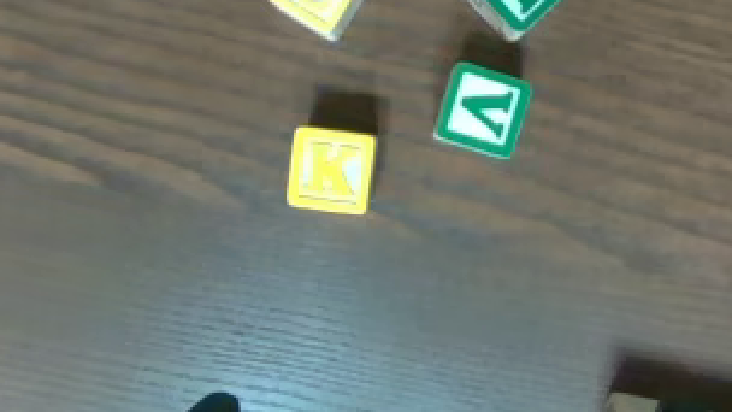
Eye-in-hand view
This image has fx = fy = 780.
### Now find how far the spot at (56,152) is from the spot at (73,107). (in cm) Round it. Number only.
2

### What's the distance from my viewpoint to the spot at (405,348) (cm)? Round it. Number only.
33

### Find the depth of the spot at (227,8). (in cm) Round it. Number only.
32

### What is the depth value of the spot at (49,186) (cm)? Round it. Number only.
33

